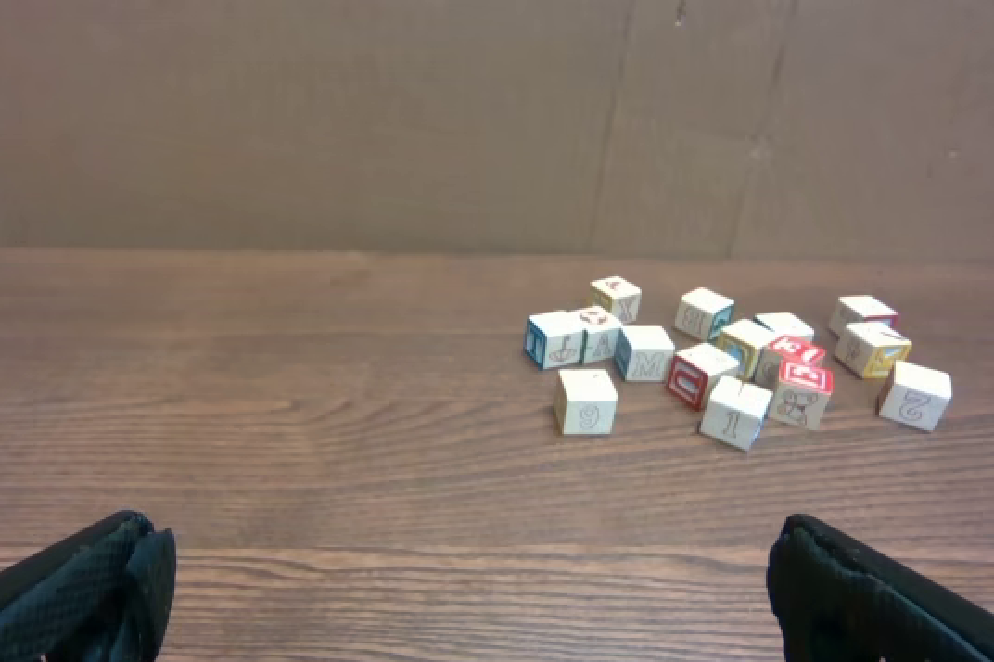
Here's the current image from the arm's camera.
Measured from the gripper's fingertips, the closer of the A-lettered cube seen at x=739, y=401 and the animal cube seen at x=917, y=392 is the A-lettered cube.
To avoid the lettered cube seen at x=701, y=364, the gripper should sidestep left.
